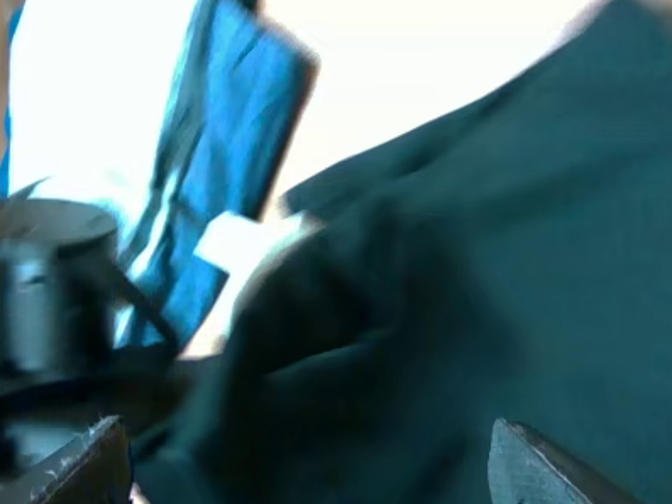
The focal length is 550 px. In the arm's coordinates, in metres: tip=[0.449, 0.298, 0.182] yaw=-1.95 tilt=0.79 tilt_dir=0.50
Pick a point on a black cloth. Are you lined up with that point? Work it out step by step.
Black cloth: pixel (567, 276)
Where the gripper would land if lowered vertically: (588, 338)
Gap right in the picture ≈ -0.009 m
Gap up in the picture ≈ 0.027 m
Picture right, in the arm's axes = (cos(yaw), sin(yaw)) = (cos(-1.95), sin(-1.95)) = (-0.370, -0.929)
Picture up, in the arm's axes = (-sin(yaw), cos(yaw)) = (0.929, -0.370)
Move = gap right * picture right + gap up * picture up = -0.009 * (-0.370, -0.929) + 0.027 * (0.929, -0.370) = (0.028, -0.002) m
New position = tip + move = (0.449, 0.298) + (0.028, -0.002) = (0.477, 0.296) m
Distance to move = sqrt(0.028^2 + (-0.002)^2) = 0.028 m
Lined up (within 0.02 m)? 0.028 >= 0.02, so no
